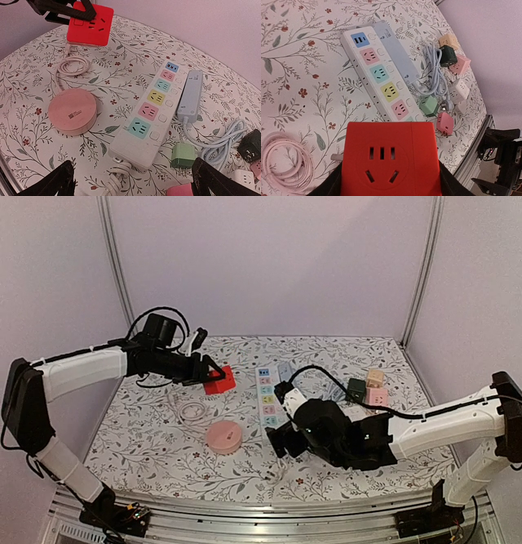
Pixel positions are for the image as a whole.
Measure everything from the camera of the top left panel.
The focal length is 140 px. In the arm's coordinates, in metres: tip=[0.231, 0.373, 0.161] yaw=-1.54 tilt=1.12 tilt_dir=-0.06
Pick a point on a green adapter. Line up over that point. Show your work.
Green adapter: pixel (183, 155)
Where the gripper would land: (118, 182)
Error right in the image ≈ 0.112 m
Error up in the image ≈ 0.039 m
Image right, in the arm's axes = (cos(yaw), sin(yaw)) = (cos(-1.54), sin(-1.54)) = (0.031, -1.000)
Image up, in the arm's axes = (-sin(yaw), cos(yaw)) = (1.000, 0.031)
Move = error right × image right + error up × image up = 0.112 × (0.031, -1.000) + 0.039 × (1.000, 0.031) = (0.042, -0.111) m
New position = tip + move = (0.231, 0.373) + (0.042, -0.111) = (0.273, 0.262) m
Length of the move = √(0.042² + (-0.111)²) = 0.119 m
Lined up before the move (within 0.02 m)? 0.119 ≥ 0.02, so no
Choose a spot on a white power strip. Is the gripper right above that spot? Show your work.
White power strip: pixel (151, 110)
Where the gripper would land: (118, 182)
Error right in the image ≈ 0.059 m
Error up in the image ≈ 0.131 m
Image right, in the arm's axes = (cos(yaw), sin(yaw)) = (cos(-1.54), sin(-1.54)) = (0.031, -1.000)
Image up, in the arm's axes = (-sin(yaw), cos(yaw)) = (1.000, 0.031)
Move = error right × image right + error up × image up = 0.059 × (0.031, -1.000) + 0.131 × (1.000, 0.031) = (0.133, -0.055) m
New position = tip + move = (0.231, 0.373) + (0.133, -0.055) = (0.364, 0.318) m
Length of the move = √(0.133² + (-0.055)²) = 0.144 m
Lined up (within 0.02 m)? 0.144 ≥ 0.02, so no
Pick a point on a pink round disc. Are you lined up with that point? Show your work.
Pink round disc: pixel (72, 111)
Where the gripper would land: (118, 182)
Error right in the image ≈ -0.092 m
Error up in the image ≈ 0.119 m
Image right, in the arm's axes = (cos(yaw), sin(yaw)) = (cos(-1.54), sin(-1.54)) = (0.031, -1.000)
Image up, in the arm's axes = (-sin(yaw), cos(yaw)) = (1.000, 0.031)
Move = error right × image right + error up × image up = -0.092 × (0.031, -1.000) + 0.119 × (1.000, 0.031) = (0.116, 0.096) m
New position = tip + move = (0.231, 0.373) + (0.116, 0.096) = (0.347, 0.469) m
Length of the move = √(0.116² + 0.096²) = 0.151 m
Lined up (within 0.02 m)? 0.151 ≥ 0.02, so no
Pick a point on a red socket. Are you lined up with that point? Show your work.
Red socket: pixel (90, 25)
Where the gripper would land: (118, 182)
Error right in the image ≈ -0.058 m
Error up in the image ≈ 0.165 m
Image right, in the arm's axes = (cos(yaw), sin(yaw)) = (cos(-1.54), sin(-1.54)) = (0.031, -1.000)
Image up, in the arm's axes = (-sin(yaw), cos(yaw)) = (1.000, 0.031)
Move = error right × image right + error up × image up = -0.058 × (0.031, -1.000) + 0.165 × (1.000, 0.031) = (0.163, 0.063) m
New position = tip + move = (0.231, 0.373) + (0.163, 0.063) = (0.394, 0.436) m
Length of the move = √(0.163² + 0.063²) = 0.175 m
Lined up (within 0.02 m)? 0.175 ≥ 0.02, so no
